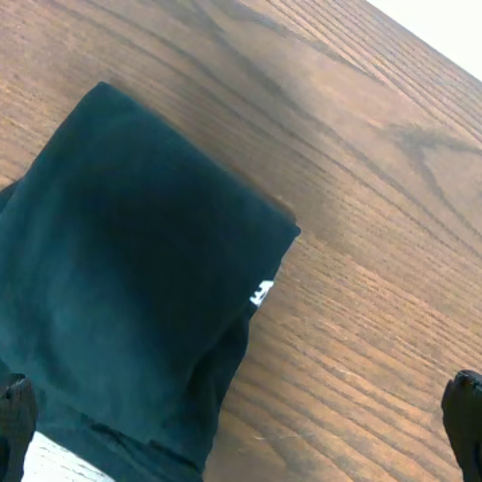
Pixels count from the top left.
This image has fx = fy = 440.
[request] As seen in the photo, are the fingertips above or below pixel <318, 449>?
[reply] Above
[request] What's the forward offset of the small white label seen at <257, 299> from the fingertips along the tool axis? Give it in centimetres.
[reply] 15 cm
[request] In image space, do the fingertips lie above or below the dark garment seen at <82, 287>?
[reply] Below
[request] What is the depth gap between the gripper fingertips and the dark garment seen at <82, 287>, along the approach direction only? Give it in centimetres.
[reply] 12 cm
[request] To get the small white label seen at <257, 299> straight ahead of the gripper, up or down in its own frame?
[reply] Down
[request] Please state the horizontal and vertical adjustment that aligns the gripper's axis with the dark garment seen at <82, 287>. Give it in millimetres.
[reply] Left by 80 mm; down by 45 mm
